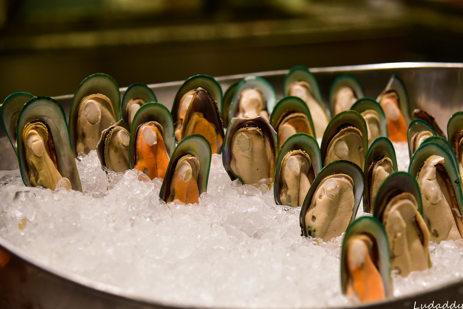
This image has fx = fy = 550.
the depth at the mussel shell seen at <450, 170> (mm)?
499mm.
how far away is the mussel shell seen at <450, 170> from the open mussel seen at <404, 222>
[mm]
97mm.
